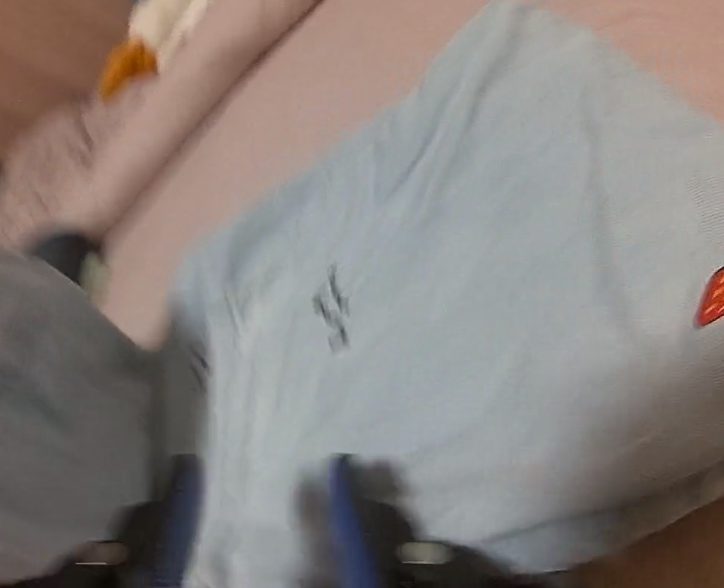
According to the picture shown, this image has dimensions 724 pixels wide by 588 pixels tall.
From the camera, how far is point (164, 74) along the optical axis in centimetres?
46.3

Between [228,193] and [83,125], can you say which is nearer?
[228,193]

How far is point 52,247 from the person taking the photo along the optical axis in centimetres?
52.8

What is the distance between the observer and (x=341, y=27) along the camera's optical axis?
0.326m

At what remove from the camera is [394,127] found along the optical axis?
19.7 centimetres

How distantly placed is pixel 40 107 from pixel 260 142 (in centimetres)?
133.8

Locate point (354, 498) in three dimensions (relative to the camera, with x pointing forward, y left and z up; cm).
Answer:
(9.7, 0.1, -4.5)

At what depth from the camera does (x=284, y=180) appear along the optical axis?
26.8 centimetres

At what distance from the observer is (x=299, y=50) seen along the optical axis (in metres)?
0.366

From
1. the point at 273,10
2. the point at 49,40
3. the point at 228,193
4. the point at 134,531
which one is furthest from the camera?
the point at 49,40

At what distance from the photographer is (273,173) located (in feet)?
0.941

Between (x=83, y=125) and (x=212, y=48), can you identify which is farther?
(x=83, y=125)

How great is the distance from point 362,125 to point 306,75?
0.438 ft

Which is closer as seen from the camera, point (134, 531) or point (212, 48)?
point (134, 531)

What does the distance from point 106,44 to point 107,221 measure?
0.916 m

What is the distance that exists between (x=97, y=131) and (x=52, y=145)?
19.9 cm

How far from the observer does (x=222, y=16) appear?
1.361ft

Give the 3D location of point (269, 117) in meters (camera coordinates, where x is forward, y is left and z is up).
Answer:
(0.341, 0.066, 0.139)

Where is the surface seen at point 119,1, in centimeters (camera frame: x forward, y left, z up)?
(98.7, 61.6, 85.3)

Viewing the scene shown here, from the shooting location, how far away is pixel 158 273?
1.185ft

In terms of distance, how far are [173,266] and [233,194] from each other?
7.9 cm

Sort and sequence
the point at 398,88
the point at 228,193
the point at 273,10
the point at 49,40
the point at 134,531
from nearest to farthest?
the point at 134,531 → the point at 398,88 → the point at 228,193 → the point at 273,10 → the point at 49,40

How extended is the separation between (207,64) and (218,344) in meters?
0.345
